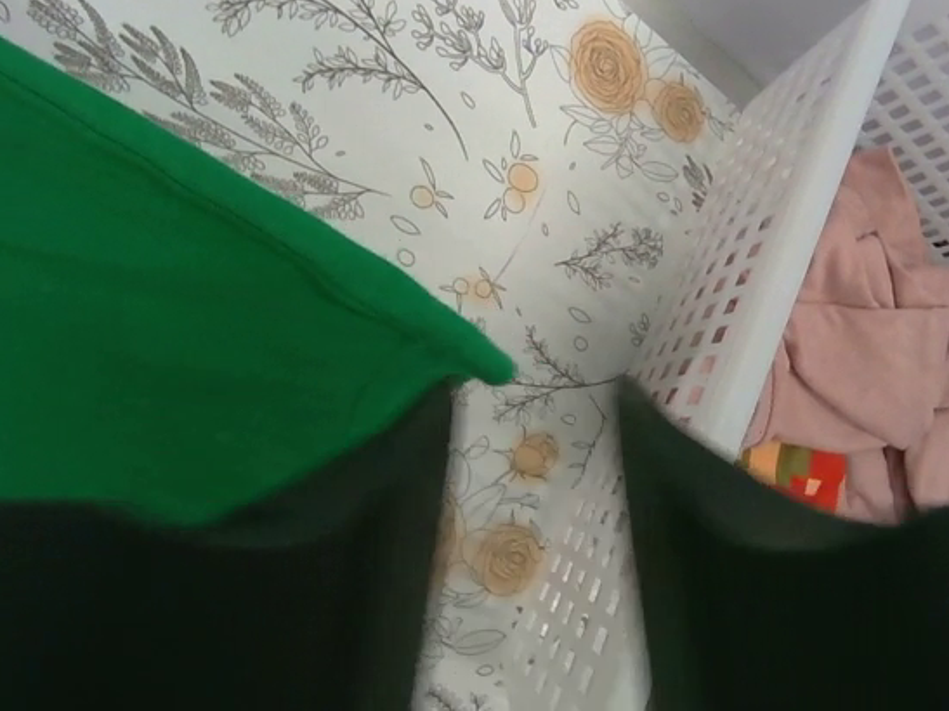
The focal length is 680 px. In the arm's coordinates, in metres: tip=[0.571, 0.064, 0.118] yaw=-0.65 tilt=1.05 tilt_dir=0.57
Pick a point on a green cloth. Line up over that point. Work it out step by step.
Green cloth: at (195, 342)
Going straight down, the gripper lands at: (405, 378)
Error right in the picture ≈ -0.062 m
Error up in the picture ≈ 0.011 m
Picture right, in the arm's axes = (cos(yaw), sin(yaw)) = (cos(-0.65), sin(-0.65)) = (0.796, -0.605)
Picture up, in the arm's axes = (-sin(yaw), cos(yaw)) = (0.605, 0.796)
Move = error right × picture right + error up × picture up = -0.062 × (0.796, -0.605) + 0.011 × (0.605, 0.796) = (-0.043, 0.046) m
Goal = tip + move = (0.571, 0.064) + (-0.043, 0.046) = (0.528, 0.110) m
Length of the move = √((-0.043)² + 0.046²) = 0.063 m
Lined up to begin with (within 0.02 m)? 0.063 ≥ 0.02, so no
